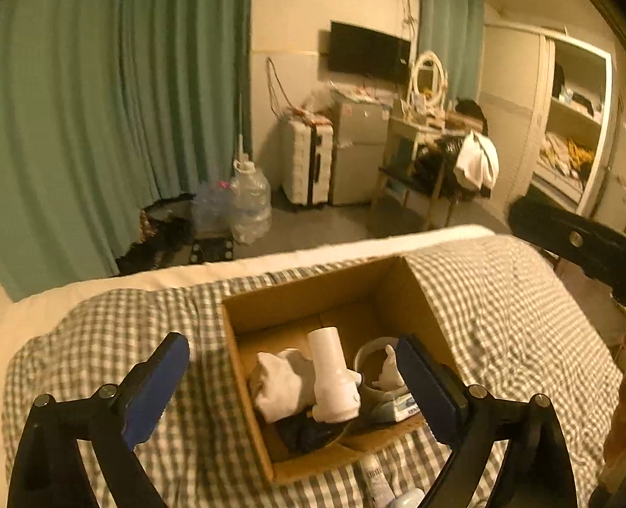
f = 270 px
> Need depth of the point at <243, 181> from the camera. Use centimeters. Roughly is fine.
Maybe 133 cm.
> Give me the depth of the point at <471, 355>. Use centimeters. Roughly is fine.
It's roughly 32 cm from the lens.
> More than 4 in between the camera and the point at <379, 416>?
yes
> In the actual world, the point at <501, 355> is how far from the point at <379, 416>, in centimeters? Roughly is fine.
approx 27 cm
